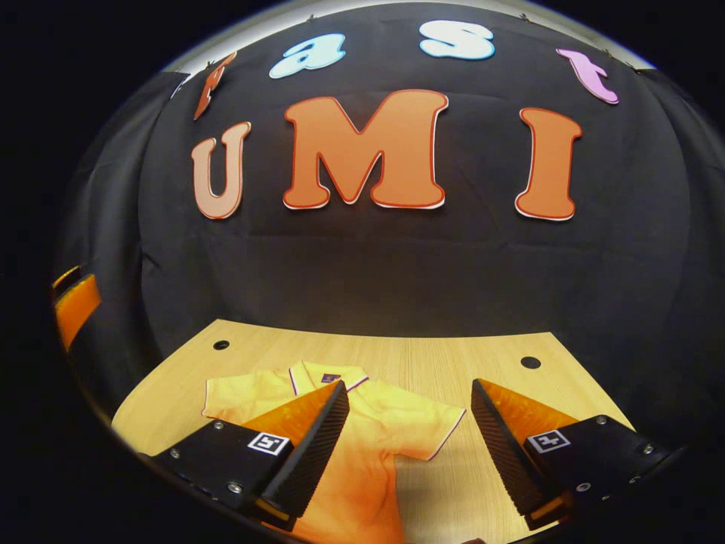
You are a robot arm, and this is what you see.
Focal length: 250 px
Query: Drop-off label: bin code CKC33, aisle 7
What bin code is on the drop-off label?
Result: The bin code is CKC33.
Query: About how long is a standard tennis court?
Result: A standard tennis court is about 23.8 metres long.
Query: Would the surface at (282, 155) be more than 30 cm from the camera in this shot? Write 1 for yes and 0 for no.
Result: 1
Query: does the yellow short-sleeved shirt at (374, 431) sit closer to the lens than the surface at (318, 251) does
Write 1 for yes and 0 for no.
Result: 1
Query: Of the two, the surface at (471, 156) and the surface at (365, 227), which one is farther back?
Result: Looks like the surface at (365, 227).
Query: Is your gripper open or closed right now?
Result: It is open.
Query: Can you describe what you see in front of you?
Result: A short-sleeved collared shirt is lying on a light wooden table. Behind the table hangs a dark cloth backdrop with big cut-out letters on it. My two gripper fingers reach in from the bottom of the view.
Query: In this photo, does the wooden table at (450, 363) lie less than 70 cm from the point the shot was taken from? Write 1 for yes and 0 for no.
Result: 1
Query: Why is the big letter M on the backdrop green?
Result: The big letter M is actually orange, not green.
